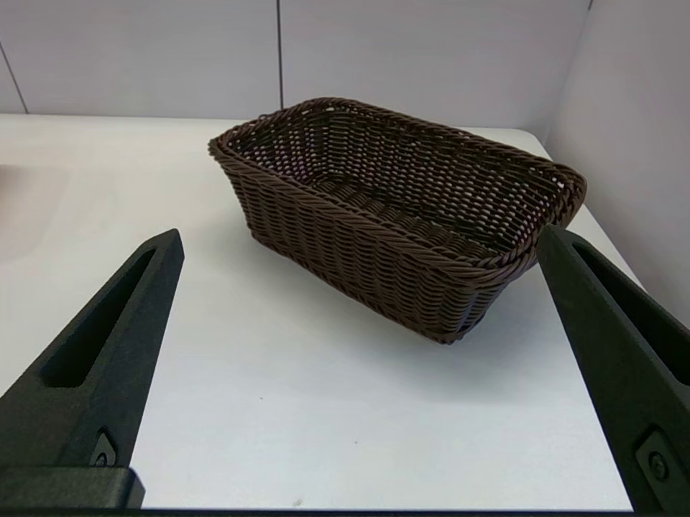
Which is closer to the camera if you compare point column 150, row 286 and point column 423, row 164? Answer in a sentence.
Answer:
Between point column 150, row 286 and point column 423, row 164, the one closer to the camera is point column 150, row 286.
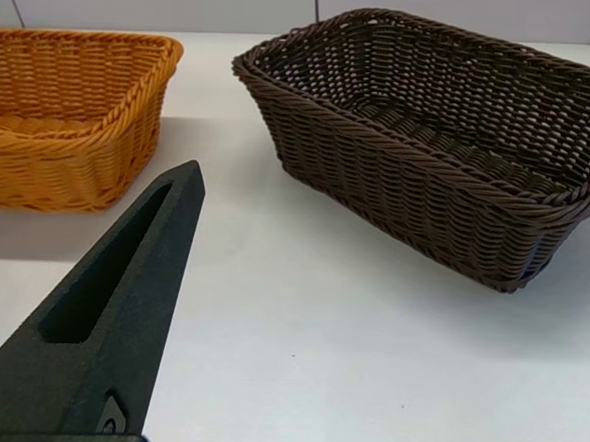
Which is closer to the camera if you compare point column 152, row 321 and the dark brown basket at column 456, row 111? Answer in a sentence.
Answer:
Between point column 152, row 321 and the dark brown basket at column 456, row 111, the one closer to the camera is point column 152, row 321.
